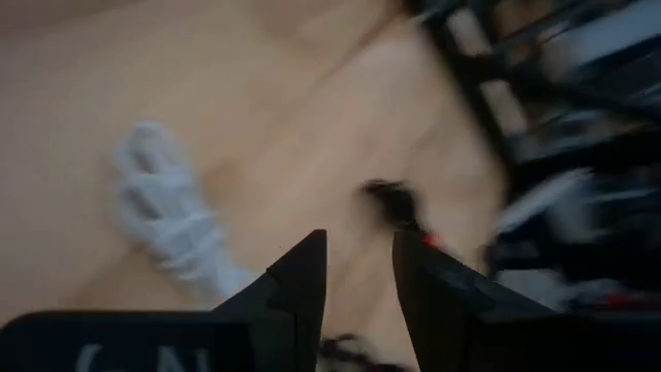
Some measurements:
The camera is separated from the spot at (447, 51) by 49.5 cm.
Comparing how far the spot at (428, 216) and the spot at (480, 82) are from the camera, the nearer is the spot at (428, 216).
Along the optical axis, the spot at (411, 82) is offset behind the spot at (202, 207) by 21.9 cm.
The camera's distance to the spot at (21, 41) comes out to 17.2 cm.
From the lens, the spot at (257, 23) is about 27.9 cm away.
